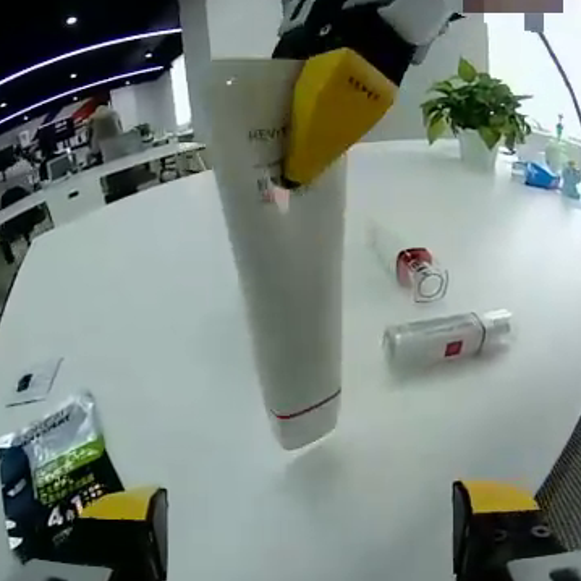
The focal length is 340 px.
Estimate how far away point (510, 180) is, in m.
0.78
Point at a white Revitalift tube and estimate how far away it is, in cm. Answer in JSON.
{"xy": [284, 232], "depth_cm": 11.9}
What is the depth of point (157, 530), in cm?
8.3
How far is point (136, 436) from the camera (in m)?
0.23
